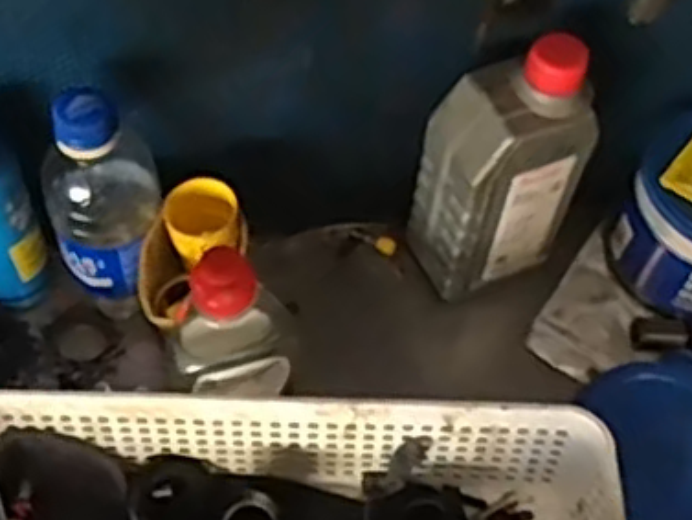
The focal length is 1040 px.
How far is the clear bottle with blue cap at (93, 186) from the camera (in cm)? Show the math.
Endpoints: (102, 92), (102, 308)
Real size ≈ 11.9 cm
Apparent size = 308 - 92 = 216 px
Distance from the camera = focal length × real size / apparent size = 1040 × 11.9 / 216 = 57.3 cm
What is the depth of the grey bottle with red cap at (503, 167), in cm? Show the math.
Endpoints: (562, 32), (444, 300)
Real size ≈ 16.7 cm
Apparent size = √((562 - 444)² + (300 - 32)²) = 293 px
Distance from the camera = focal length × real size / apparent size = 1040 × 16.7 / 293 = 59.3 cm
